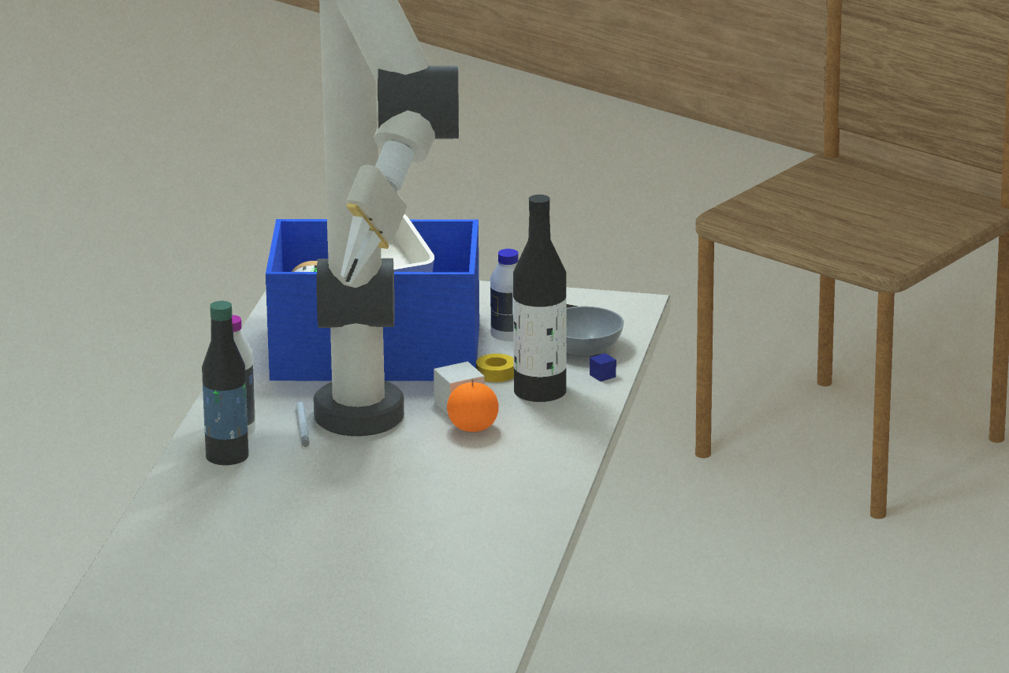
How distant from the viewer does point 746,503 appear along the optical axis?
22.334 feet

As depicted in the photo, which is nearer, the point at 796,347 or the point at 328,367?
the point at 328,367

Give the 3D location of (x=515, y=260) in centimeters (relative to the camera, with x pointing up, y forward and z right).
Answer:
(11.2, 571.8, 1.7)

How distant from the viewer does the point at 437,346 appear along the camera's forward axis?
560.7 centimetres

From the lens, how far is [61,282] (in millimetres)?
7694

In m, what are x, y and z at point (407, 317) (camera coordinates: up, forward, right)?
(0.028, 5.588, -0.139)

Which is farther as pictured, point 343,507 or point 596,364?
point 596,364

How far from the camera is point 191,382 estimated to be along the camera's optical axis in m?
7.27

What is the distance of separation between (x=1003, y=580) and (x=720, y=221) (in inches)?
31.66

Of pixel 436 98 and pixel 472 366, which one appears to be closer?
pixel 436 98

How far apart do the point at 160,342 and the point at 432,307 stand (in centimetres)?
193.6

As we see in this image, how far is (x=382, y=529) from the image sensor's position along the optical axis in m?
5.21

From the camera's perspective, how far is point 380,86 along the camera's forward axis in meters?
5.11

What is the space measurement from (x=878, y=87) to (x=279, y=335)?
5.627ft

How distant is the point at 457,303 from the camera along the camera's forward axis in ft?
18.30

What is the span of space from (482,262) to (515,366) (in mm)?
2209

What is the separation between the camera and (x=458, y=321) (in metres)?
5.59
